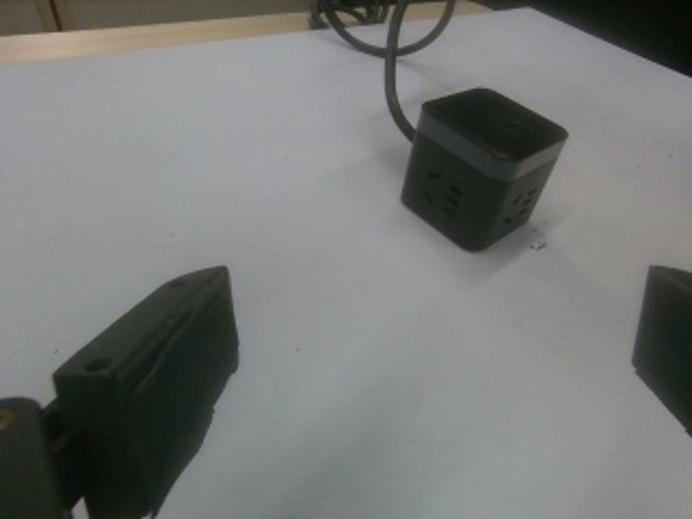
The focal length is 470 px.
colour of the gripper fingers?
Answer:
black or very dark grey
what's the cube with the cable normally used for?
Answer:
plugging in electrical devices
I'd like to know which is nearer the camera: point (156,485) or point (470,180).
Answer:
point (156,485)
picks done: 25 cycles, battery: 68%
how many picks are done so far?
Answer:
25 cycles of picking are done so far.
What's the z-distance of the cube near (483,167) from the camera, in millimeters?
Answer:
about 208 mm
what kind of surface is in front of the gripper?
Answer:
It's a flat, pale, plain tabletop or covering.
